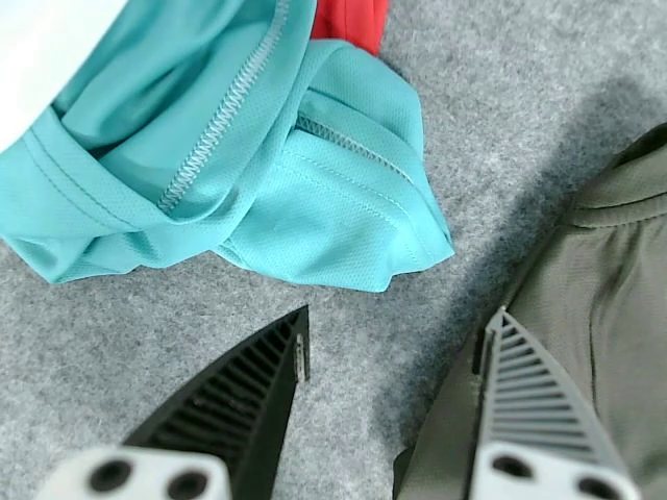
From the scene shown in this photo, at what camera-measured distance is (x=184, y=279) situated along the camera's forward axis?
0.635 ft

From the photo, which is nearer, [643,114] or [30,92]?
[30,92]

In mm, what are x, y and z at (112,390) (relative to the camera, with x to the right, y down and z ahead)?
(-89, 60, 197)

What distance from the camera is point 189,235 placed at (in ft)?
0.534

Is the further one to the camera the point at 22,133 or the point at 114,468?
the point at 22,133

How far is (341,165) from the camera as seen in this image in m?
0.166

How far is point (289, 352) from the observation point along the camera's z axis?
0.116 metres

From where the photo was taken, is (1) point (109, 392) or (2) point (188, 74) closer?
(2) point (188, 74)

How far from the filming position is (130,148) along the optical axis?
14.7 centimetres

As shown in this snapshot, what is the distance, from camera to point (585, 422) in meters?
0.085

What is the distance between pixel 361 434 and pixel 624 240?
131mm

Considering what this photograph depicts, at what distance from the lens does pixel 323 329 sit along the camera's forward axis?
198 millimetres

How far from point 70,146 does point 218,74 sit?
0.048 m

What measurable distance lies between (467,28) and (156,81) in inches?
4.68

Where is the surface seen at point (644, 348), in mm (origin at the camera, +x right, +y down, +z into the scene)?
(129, 42, 193)

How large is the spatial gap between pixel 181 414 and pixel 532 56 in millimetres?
181

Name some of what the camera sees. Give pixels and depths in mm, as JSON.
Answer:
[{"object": "crumpled teal shirt", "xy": [240, 145], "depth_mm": 152}]

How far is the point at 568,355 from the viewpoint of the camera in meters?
0.188
